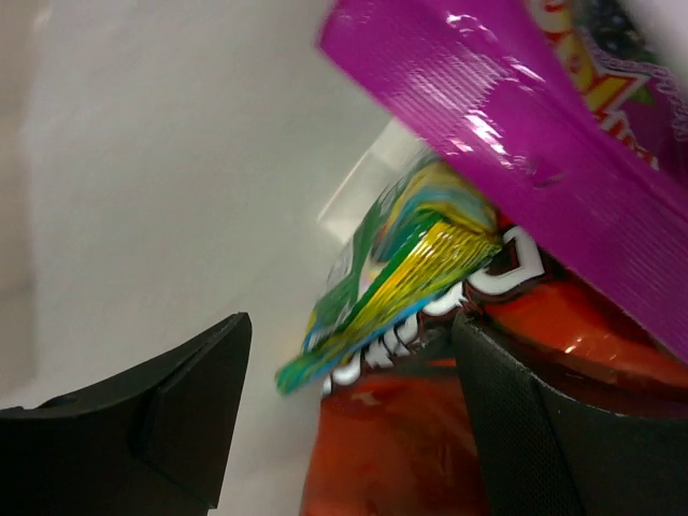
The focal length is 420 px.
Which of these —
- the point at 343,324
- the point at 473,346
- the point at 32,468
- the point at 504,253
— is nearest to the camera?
the point at 32,468

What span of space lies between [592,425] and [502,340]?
0.170ft

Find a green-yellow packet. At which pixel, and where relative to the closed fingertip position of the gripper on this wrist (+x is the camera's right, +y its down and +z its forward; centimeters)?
[398,280], offset (2.0, -1.2, 2.0)

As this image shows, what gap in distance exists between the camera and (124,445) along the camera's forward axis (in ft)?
0.23

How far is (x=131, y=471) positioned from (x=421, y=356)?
0.376 ft

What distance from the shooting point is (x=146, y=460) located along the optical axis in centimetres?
7.7

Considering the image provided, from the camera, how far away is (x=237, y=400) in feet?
0.44

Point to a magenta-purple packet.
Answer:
(516, 129)

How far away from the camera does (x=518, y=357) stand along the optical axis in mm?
99

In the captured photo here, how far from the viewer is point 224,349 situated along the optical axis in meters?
0.12

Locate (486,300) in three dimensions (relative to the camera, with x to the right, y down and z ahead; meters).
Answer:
(0.048, 0.013, 0.153)

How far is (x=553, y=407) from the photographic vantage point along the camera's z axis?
0.247 feet

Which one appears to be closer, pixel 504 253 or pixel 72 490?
pixel 72 490

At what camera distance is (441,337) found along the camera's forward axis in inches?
6.43

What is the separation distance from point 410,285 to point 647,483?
0.384 ft

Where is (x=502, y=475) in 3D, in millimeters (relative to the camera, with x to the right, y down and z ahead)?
(36, 51, 101)

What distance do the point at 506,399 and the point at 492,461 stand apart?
0.02 metres

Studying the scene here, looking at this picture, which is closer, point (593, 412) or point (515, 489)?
point (593, 412)

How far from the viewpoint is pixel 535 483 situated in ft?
0.27
